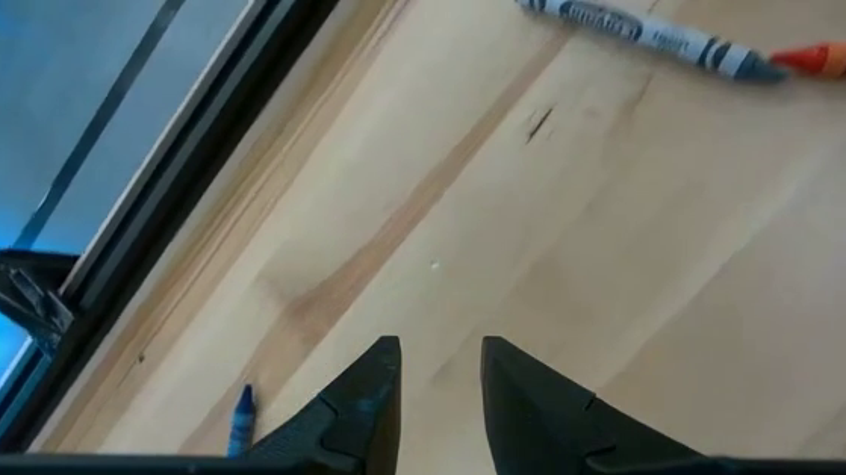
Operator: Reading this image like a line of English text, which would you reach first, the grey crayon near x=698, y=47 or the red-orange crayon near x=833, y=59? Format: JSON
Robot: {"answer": "the grey crayon"}
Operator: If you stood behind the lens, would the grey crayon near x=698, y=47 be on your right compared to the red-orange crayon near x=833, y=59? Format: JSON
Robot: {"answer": "no"}
